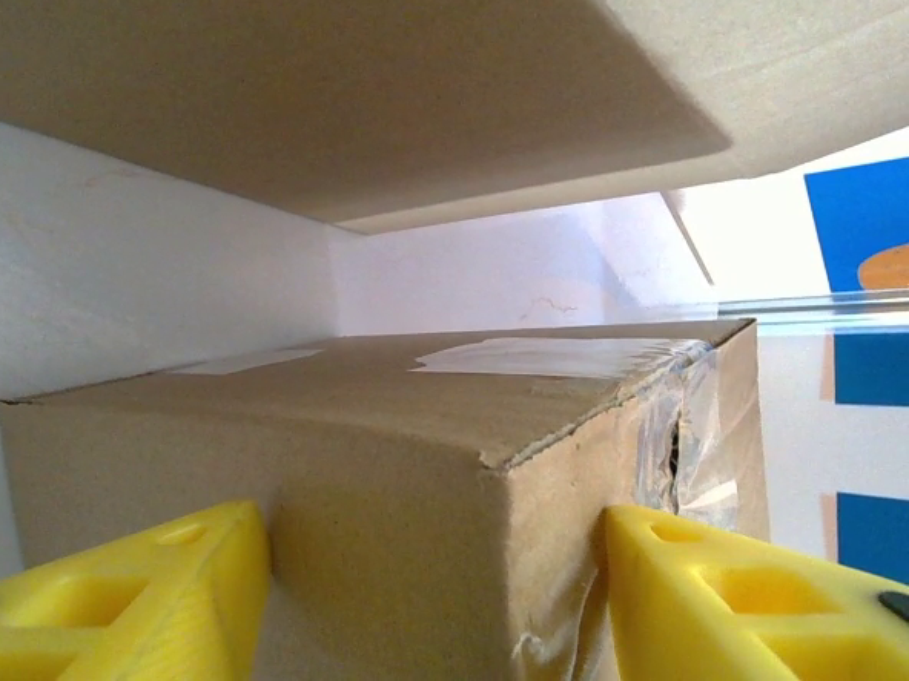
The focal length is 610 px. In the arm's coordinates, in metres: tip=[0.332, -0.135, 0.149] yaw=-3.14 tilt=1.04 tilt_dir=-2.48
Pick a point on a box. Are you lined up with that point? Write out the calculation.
Box: pixel (433, 477)
Going straight down, the gripper lands at: (428, 536)
Gap right in the image ≈ -0.016 m
Gap up in the image ≈ 0.013 m
Image right, in the arm's axes = (cos(yaw), sin(yaw)) = (cos(-3.14), sin(-3.14)) = (-1.000, -0.002)
Image up, in the arm's axes = (-sin(yaw), cos(yaw)) = (0.002, -1.000)
Move = gap right · image right + gap up · image up = -0.016 · (-1.000, -0.002) + 0.013 · (0.002, -1.000) = (0.016, -0.013) m
Goal = tip + move = (0.332, -0.135) + (0.016, -0.013) = (0.348, -0.148) m
Distance to move = √(0.016² + (-0.013)²) = 0.021 m
Lined up (within 0.02 m)? 0.021 ≥ 0.02, so no
